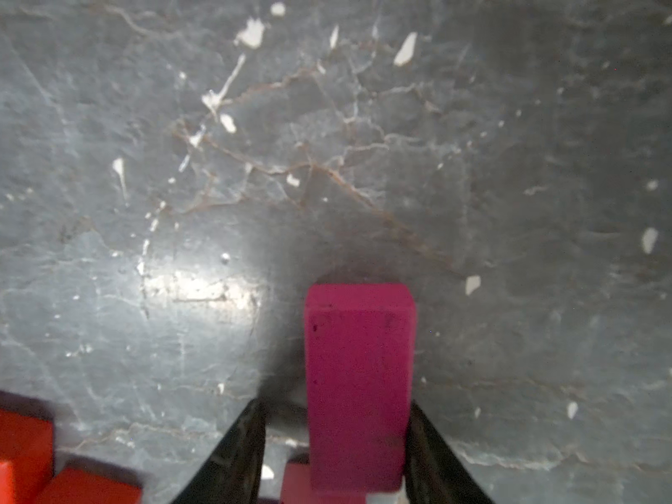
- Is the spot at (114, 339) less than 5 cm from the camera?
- No.
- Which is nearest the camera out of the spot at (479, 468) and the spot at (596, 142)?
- The spot at (596, 142).
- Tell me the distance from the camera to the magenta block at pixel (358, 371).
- 7.5 cm.
